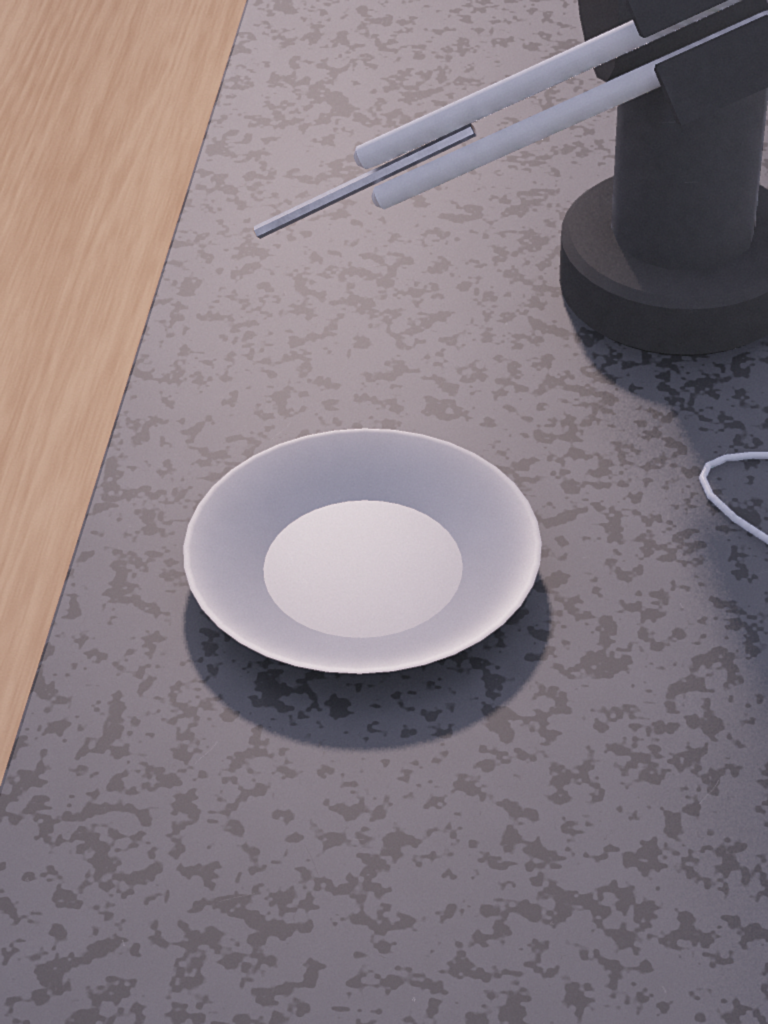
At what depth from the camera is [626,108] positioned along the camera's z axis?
1.124m

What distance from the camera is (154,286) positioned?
7.735ft

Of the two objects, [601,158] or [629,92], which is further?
[601,158]

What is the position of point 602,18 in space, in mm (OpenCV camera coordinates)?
(96, -218, 1082)

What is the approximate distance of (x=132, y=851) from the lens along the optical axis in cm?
94.9

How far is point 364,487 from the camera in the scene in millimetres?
1093

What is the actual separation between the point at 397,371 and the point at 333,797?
0.878 ft

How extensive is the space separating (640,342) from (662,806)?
283 millimetres

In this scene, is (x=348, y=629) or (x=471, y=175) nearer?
(x=348, y=629)

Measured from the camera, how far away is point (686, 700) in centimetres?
100.2

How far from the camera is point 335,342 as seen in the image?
1182mm

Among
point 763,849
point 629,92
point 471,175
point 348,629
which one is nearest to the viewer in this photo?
point 629,92

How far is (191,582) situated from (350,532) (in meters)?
0.081

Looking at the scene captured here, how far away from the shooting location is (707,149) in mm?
1115

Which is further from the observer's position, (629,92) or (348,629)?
(348,629)

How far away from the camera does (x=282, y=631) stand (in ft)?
3.351

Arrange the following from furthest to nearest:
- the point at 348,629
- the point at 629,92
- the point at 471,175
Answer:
the point at 471,175 > the point at 348,629 > the point at 629,92

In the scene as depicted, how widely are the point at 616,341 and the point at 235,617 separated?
0.263m

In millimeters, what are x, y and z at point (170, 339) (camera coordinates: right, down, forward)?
(-103, -83, 1186)

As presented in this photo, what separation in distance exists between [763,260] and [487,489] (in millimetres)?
194

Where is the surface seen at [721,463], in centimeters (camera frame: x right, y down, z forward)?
(15.3, -2.2, 110.9)

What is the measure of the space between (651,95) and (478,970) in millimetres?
418

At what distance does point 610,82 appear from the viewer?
61.5cm
